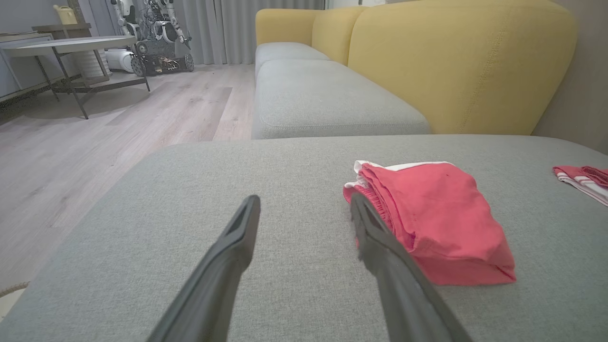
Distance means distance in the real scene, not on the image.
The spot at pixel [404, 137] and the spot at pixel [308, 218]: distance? 0.343 meters
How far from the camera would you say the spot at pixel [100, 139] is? 1.296 meters
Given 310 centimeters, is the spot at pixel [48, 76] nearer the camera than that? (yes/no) Yes
